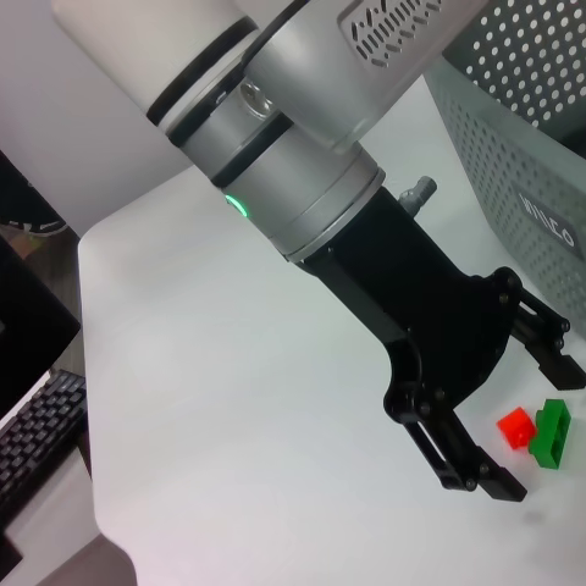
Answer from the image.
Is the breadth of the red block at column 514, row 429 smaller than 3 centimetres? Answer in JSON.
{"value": true}
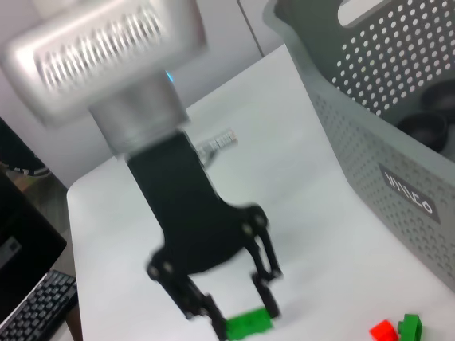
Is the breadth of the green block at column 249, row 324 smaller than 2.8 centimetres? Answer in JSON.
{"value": true}
